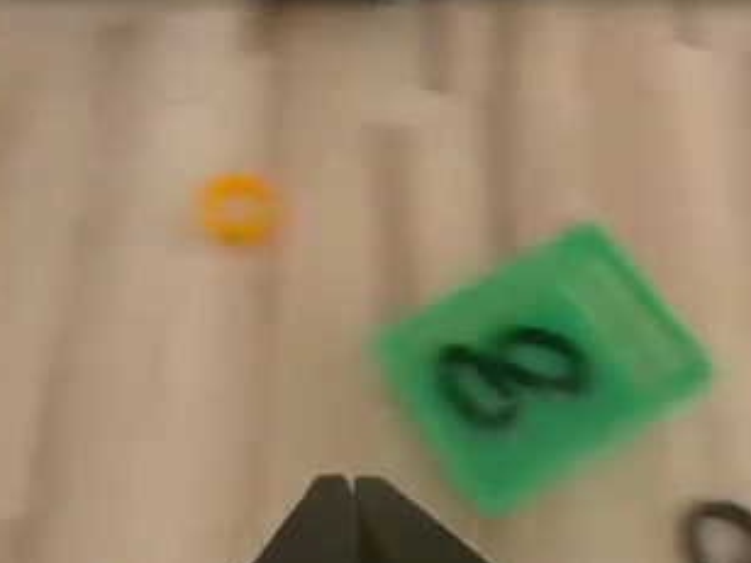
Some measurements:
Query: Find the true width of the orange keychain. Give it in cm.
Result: 5.0 cm
